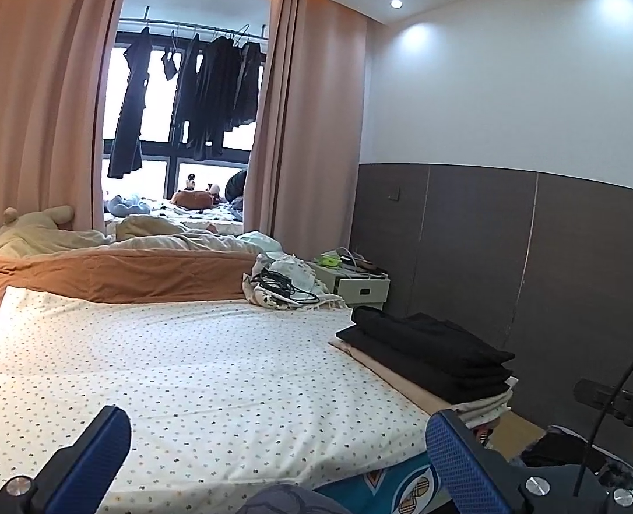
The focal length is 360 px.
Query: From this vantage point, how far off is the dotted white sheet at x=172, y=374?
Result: It's 62.0 centimeters away.
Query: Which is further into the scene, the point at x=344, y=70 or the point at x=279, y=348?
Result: The point at x=344, y=70, by depth.
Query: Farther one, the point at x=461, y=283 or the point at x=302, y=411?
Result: It would be the point at x=461, y=283.
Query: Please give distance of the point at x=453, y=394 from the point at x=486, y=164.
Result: It comes to 142.4 centimeters.
